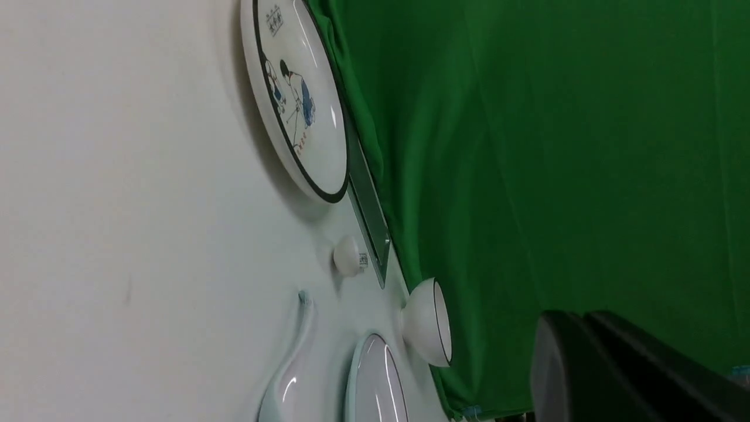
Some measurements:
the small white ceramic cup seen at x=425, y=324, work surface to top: 53 mm.
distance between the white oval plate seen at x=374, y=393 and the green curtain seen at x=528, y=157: 367 mm.
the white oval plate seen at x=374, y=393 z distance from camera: 473 mm.
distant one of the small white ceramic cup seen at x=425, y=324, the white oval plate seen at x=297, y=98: The small white ceramic cup.
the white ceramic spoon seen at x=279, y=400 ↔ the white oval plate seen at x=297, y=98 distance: 246 mm.
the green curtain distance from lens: 678 mm.
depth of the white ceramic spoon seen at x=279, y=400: 320 mm.
